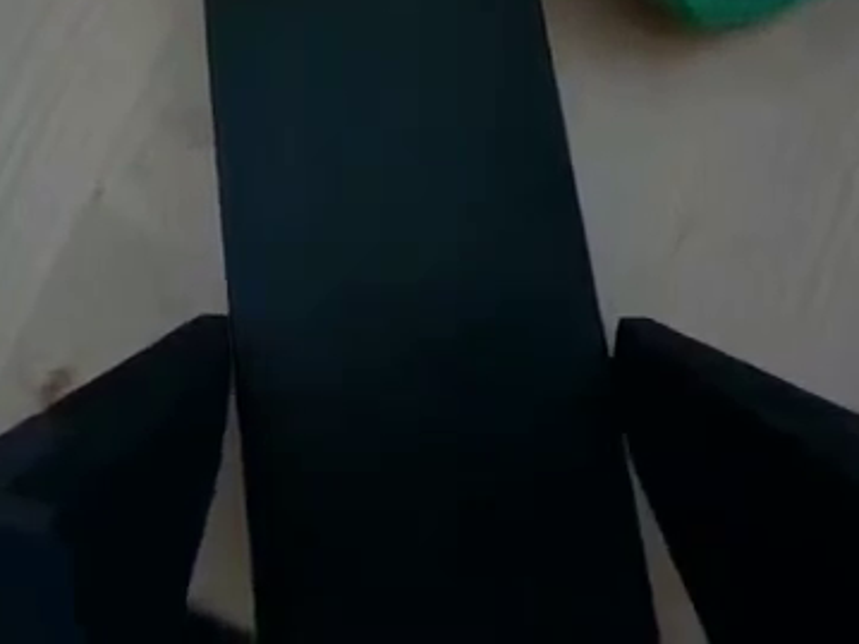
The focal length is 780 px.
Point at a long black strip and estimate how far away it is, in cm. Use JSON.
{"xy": [441, 503], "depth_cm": 10.9}
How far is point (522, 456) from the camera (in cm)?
11.0
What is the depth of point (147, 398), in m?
0.078
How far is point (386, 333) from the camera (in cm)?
11.5
